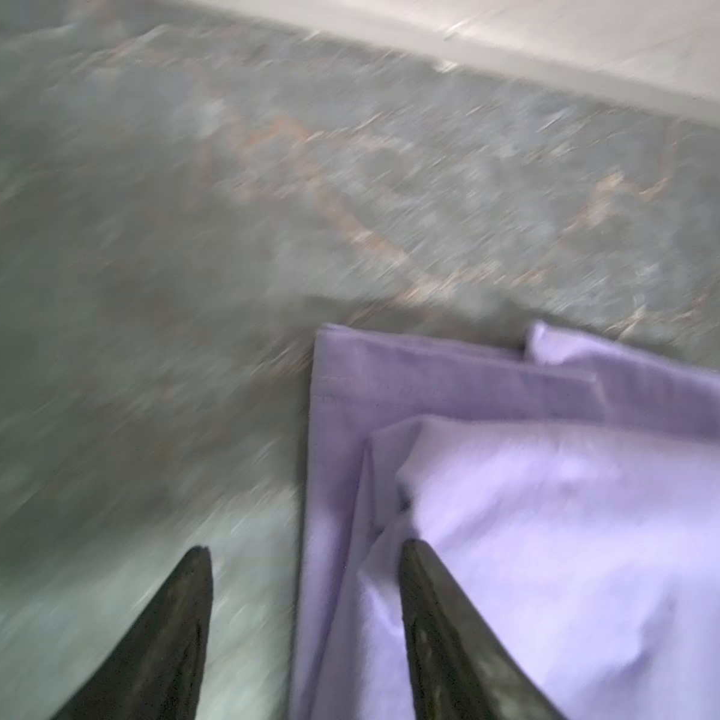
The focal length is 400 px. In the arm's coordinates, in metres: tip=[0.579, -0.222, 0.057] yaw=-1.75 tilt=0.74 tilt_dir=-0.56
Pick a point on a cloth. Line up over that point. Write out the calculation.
Cloth: at (381, 378)
Going straight down, the gripper lands at: (269, 541)
Gap right in the picture: about 0.040 m
Gap up in the picture: about 0.049 m
Picture right, in the arm's axes = (cos(yaw), sin(yaw)) = (cos(-1.75), sin(-1.75)) = (-0.178, -0.984)
Picture up, in the arm's axes = (-sin(yaw), cos(yaw)) = (0.984, -0.178)
Move = gap right * picture right + gap up * picture up = 0.040 * (-0.178, -0.984) + 0.049 * (0.984, -0.178) = (0.041, -0.048) m
Goal = tip + move = (0.579, -0.222) + (0.041, -0.048) = (0.620, -0.270) m
Length of the move = sqrt(0.041^2 + (-0.048)^2) = 0.063 m
Lined up before the move (within 0.02 m)? 0.063 >= 0.02, so no
